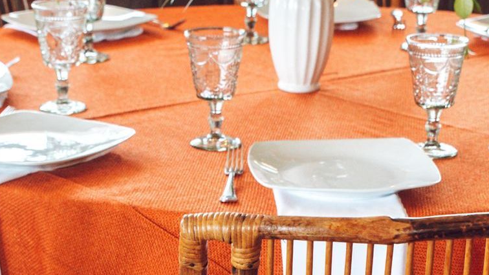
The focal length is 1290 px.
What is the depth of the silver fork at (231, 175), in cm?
179.9
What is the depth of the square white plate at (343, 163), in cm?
180.6
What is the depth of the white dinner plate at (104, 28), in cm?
263.7
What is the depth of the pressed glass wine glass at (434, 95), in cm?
191.1
